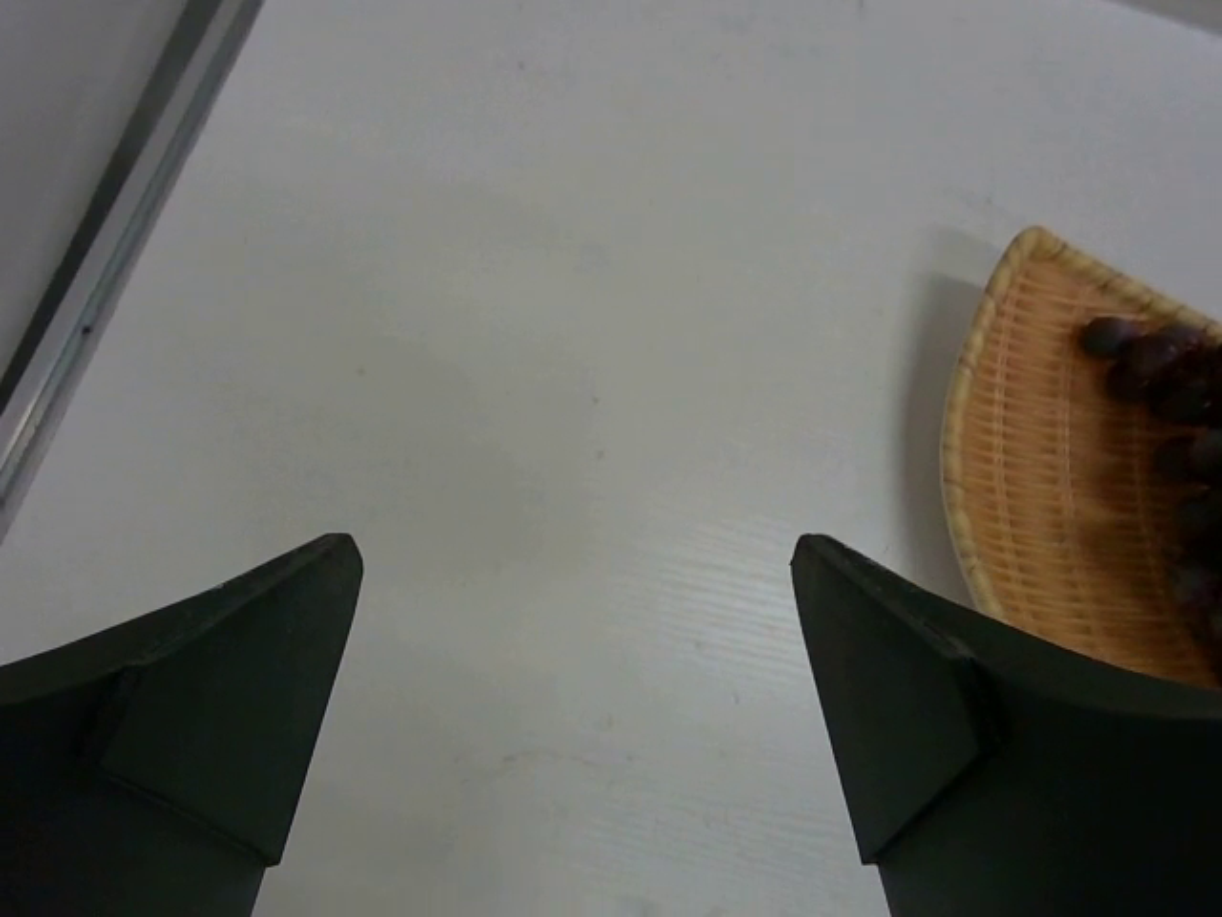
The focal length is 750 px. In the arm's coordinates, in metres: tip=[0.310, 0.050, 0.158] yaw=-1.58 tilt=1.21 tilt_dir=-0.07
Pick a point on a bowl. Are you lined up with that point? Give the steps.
Bowl: pixel (1041, 480)
Spot straight below the gripper: (524, 635)
Error right in the image ≈ 0.228 m
Error up in the image ≈ 0.068 m
Image right, in the arm's axes = (cos(yaw), sin(yaw)) = (cos(-1.58), sin(-1.58)) = (-0.009, -1.000)
Image up, in the arm's axes = (-sin(yaw), cos(yaw)) = (1.000, -0.009)
Move = error right · image right + error up · image up = 0.228 · (-0.009, -1.000) + 0.068 · (1.000, -0.009) = (0.066, -0.229) m
New position = tip + move = (0.310, 0.050) + (0.066, -0.229) = (0.376, -0.179) m
Distance to move = √(0.066² + (-0.229)²) = 0.238 m
Lined up (within 0.02 m)? 0.238 ≥ 0.02, so no
